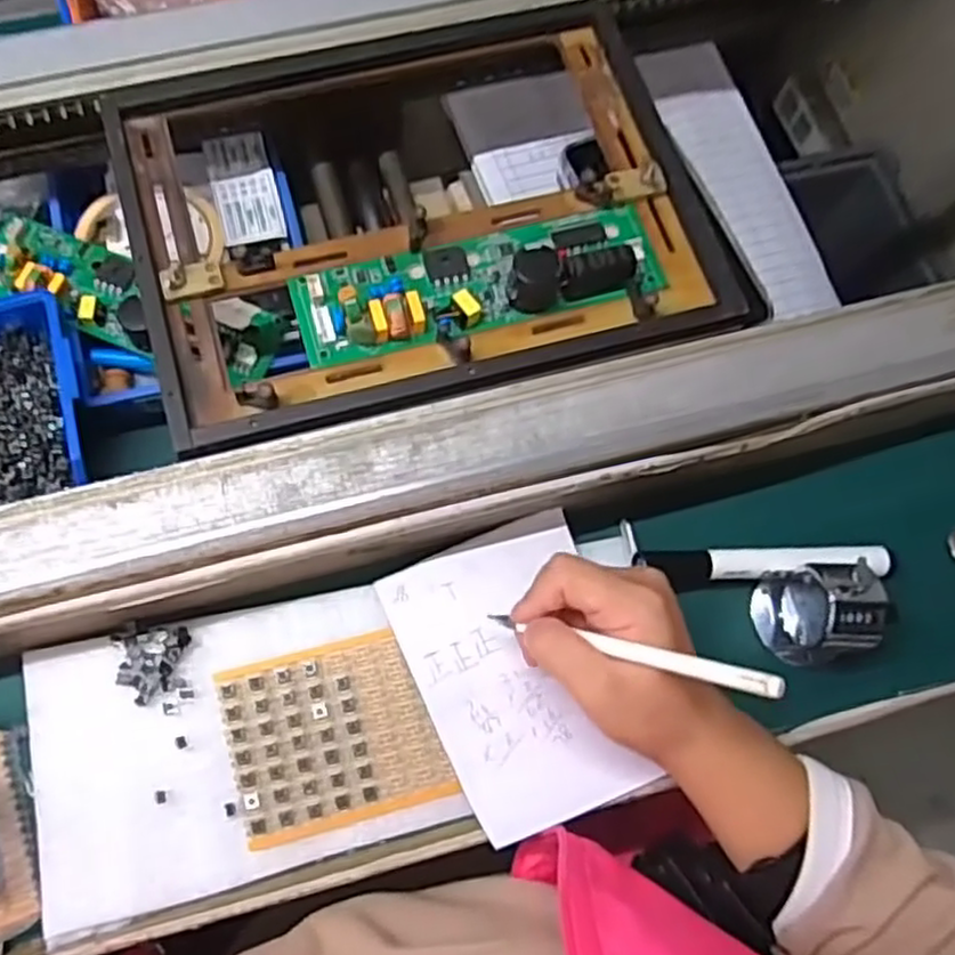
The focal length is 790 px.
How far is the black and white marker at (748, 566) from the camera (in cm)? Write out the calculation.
Opposite edges: (634, 565), (891, 555)
Physical size across the view ≈ 13.2 cm
Size in the image = sqrt((891 - 634)^2 + (565 - 555)^2) = 257 px
Depth = focal length * physical size / size in the image = 790 * 13.2 / 257 = 40.6 cm
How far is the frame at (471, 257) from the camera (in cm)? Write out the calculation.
Opposite edges: (138, 279), (679, 156)
Physical size across the view ≈ 30.1 cm
Size in the image = sqrt((679 - 138)^2 + (279 - 156)^2) = 555 px
Depth = focal length * physical size / size in the image = 790 * 30.1 / 555 = 42.8 cm
